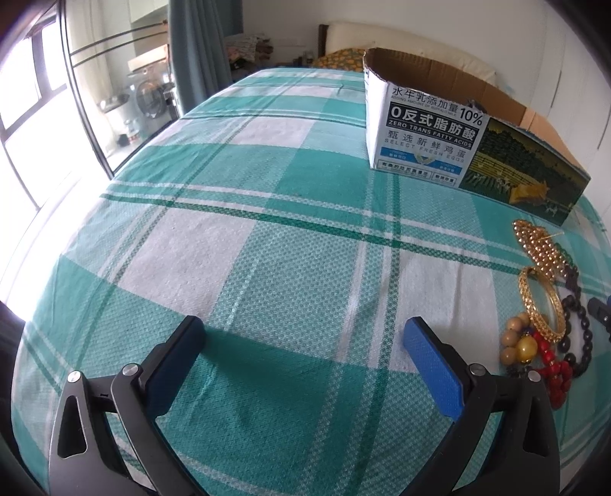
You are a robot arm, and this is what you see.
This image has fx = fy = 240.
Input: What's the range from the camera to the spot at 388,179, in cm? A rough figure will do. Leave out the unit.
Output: 18
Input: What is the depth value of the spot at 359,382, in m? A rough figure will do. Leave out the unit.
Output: 0.10
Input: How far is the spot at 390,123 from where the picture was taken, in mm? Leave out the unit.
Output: 153
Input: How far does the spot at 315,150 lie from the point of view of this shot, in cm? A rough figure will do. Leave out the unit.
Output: 21
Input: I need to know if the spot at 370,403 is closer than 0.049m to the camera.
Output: No.
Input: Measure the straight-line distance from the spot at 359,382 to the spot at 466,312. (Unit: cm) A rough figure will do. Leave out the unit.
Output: 8
